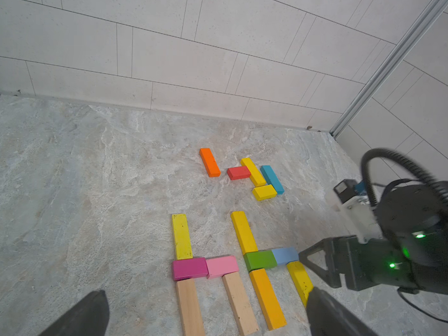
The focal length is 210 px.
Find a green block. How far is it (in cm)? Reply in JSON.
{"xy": [261, 259], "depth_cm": 41.8}
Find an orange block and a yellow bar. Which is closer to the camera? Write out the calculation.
Orange block: pixel (210, 162), depth ≈ 55.1 cm
Yellow bar: pixel (180, 220), depth ≈ 42.3 cm
Comparison: 42.3 < 55.1
Closer: yellow bar
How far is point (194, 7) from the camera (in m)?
0.508
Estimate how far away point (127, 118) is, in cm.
57.8
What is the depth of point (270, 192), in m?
0.539
